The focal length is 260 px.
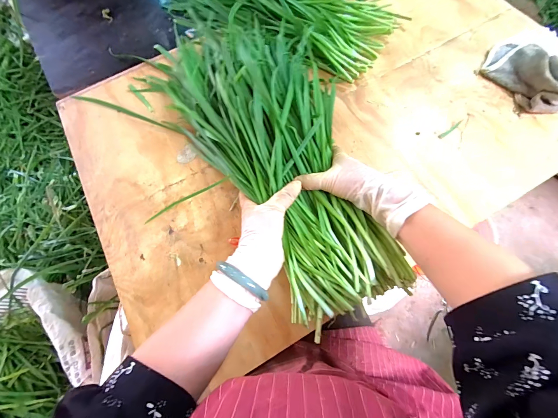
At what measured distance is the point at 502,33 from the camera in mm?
515

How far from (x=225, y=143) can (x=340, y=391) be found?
0.330m

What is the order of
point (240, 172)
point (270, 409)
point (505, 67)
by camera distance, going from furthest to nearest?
1. point (505, 67)
2. point (240, 172)
3. point (270, 409)

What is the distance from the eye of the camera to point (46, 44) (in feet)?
1.981

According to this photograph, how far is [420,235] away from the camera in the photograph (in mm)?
248

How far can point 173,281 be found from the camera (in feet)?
1.241

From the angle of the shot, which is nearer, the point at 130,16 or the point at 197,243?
the point at 197,243

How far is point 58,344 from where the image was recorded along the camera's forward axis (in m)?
0.487

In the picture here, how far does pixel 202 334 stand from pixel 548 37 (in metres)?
0.788

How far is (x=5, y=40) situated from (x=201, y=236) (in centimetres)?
105.7

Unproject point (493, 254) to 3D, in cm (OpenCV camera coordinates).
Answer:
(17.8, 3.7, 21.4)

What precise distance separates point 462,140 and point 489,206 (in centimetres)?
12.2

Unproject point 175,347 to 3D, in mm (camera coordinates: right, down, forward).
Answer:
(-93, 125, 232)

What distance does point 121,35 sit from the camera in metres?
0.616

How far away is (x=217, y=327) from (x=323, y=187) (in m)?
0.196

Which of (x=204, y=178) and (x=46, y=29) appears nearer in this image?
(x=204, y=178)

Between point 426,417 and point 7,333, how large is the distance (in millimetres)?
865

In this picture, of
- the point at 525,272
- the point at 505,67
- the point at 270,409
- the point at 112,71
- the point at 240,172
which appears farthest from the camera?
the point at 112,71

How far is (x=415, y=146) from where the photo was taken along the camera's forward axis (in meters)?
0.439

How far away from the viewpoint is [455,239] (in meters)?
0.229

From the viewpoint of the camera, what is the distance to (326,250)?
0.296 meters

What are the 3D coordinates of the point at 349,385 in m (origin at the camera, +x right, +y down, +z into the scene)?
(0.059, 0.148, 0.216)

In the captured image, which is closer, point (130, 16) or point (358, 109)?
point (358, 109)
